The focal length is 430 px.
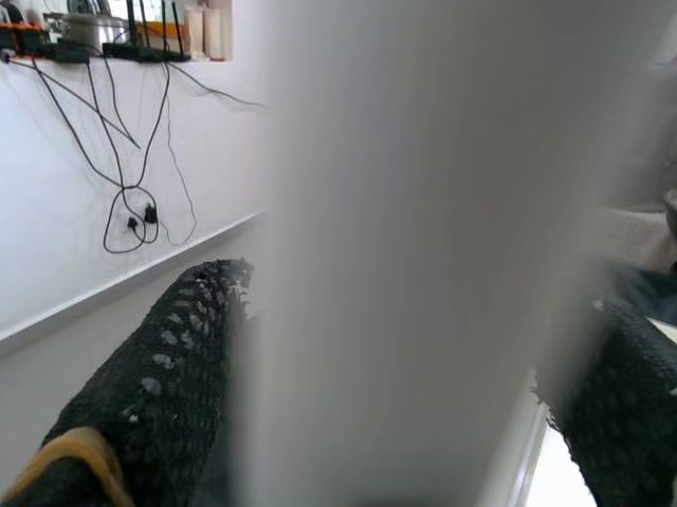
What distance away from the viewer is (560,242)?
60 millimetres

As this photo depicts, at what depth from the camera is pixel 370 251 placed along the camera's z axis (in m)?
0.062

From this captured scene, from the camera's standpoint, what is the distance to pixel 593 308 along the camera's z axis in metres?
0.072

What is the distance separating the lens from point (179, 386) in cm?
6.3

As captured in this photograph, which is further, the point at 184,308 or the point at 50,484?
the point at 184,308

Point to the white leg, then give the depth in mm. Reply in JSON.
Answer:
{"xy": [401, 264], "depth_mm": 62}

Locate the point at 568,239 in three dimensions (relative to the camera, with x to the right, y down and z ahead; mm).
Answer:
(32, -1, 60)

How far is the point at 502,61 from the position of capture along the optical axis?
5.2 centimetres

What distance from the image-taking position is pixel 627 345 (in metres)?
0.067

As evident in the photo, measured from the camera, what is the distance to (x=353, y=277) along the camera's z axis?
0.063m

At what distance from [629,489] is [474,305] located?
1.38 inches

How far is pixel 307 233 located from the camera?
0.203 ft

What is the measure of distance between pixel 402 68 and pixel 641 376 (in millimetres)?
57

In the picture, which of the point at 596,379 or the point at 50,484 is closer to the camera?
the point at 50,484

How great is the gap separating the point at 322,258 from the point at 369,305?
0.033 ft

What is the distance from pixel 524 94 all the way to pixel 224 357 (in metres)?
0.061

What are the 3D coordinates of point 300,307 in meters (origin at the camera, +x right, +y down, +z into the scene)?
(-0.006, 0.009, 0.065)
